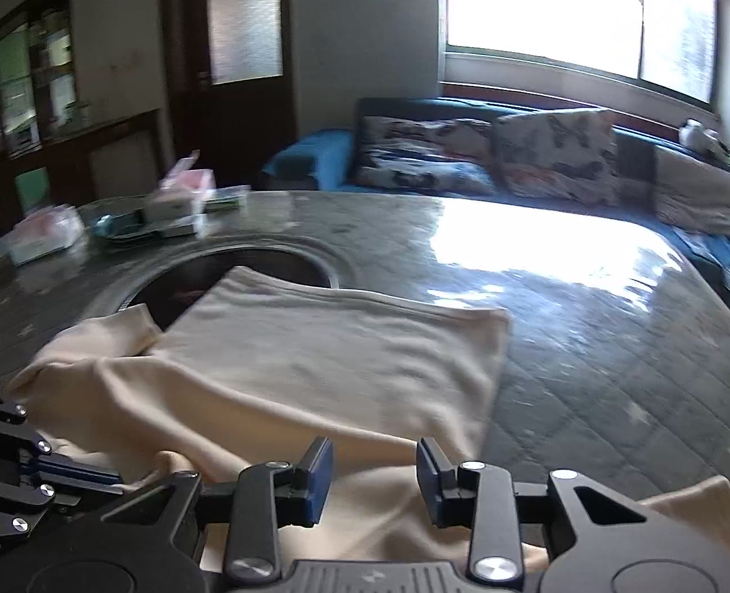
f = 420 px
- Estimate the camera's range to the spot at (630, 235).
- 0.559 metres
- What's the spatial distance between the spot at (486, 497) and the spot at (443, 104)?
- 2.122 metres
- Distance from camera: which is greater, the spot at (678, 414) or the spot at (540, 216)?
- the spot at (540, 216)
